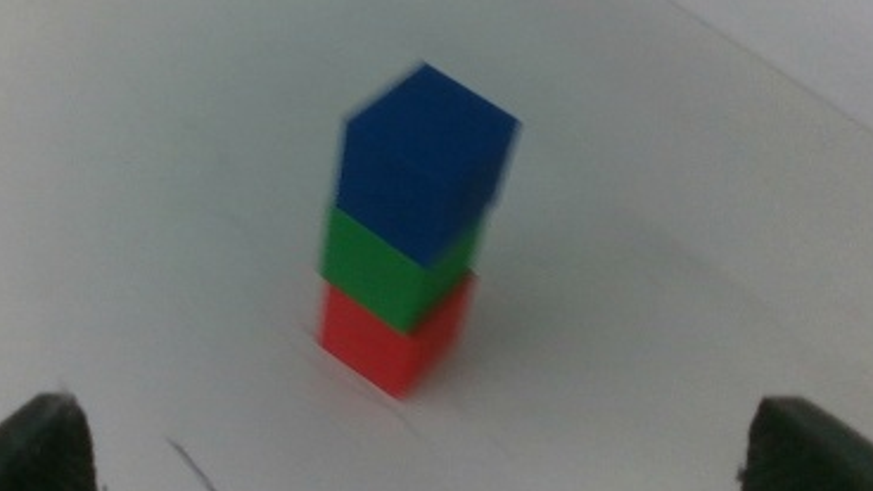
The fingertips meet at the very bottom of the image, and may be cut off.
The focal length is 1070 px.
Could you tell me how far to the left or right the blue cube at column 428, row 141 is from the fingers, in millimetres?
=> right 17 millimetres
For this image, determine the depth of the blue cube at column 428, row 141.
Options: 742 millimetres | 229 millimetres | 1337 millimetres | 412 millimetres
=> 412 millimetres
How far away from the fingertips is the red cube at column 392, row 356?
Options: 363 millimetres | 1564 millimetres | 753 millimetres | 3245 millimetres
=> 363 millimetres
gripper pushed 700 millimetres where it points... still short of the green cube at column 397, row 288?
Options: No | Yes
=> No
